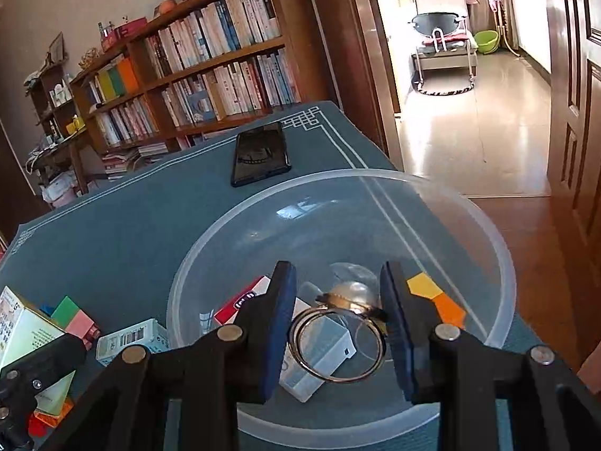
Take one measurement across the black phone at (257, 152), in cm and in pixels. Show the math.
Actual span ≈ 7.4 cm
Edge pixels: (233, 160), (285, 145)
Apparent span = √((285 - 233)² + (160 - 145)²) = 54 px
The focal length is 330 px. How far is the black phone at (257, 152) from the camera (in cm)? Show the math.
Depth = focal length × actual span / apparent span = 330 × 7.4 / 54 = 45.2 cm
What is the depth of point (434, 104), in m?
2.50
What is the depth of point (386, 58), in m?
1.98
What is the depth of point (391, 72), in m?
2.10
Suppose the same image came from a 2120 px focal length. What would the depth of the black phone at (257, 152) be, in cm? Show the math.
Depth = focal length × actual span / apparent span = 2120 × 7.4 / 54 = 290.5 cm
